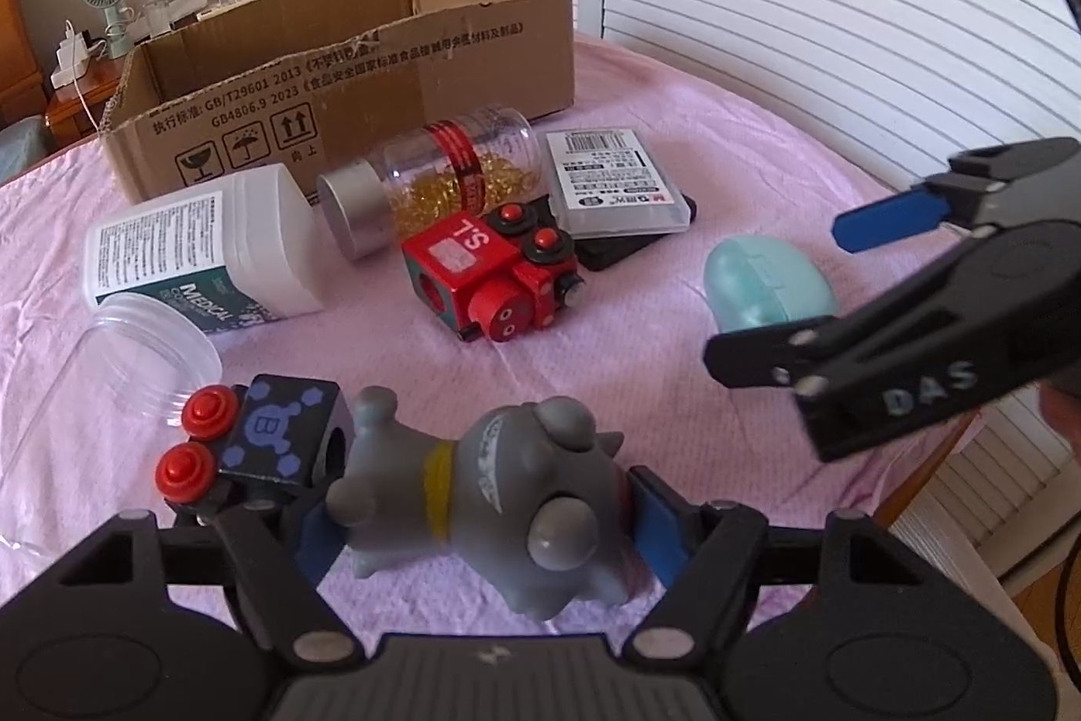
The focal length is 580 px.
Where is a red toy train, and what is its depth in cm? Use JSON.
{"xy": [497, 275], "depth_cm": 19.6}
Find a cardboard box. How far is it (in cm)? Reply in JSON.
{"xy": [304, 75], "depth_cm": 23.5}
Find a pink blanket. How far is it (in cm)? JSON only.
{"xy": [626, 352], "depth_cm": 20.0}
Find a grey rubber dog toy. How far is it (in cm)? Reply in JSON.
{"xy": [528, 498], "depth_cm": 11.7}
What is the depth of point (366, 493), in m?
0.118
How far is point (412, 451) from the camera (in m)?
0.126
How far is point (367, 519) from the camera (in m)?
0.117
